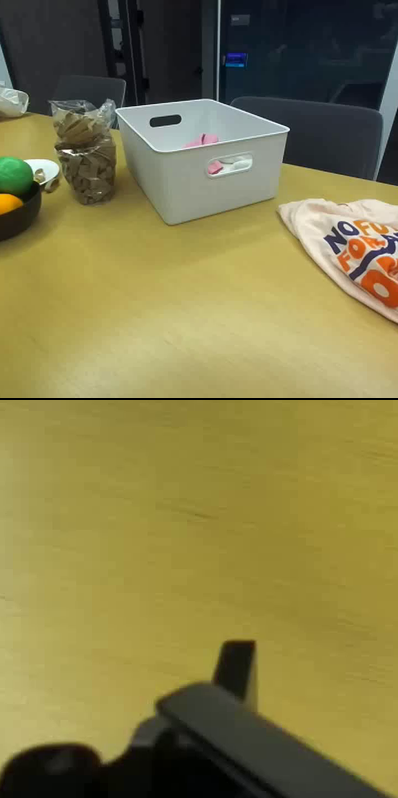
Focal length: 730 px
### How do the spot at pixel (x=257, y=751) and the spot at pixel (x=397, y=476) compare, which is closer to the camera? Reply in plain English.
The spot at pixel (x=257, y=751) is closer.

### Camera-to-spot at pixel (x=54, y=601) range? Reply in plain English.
The camera is 56.5 cm from the spot at pixel (x=54, y=601).

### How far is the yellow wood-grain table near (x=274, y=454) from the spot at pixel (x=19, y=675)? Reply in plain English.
I get 26.5 cm.

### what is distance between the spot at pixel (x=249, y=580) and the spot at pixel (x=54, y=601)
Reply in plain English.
roughly 15.2 cm

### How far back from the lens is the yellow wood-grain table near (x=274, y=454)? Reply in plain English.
The camera is 48.3 cm from the yellow wood-grain table near (x=274, y=454).

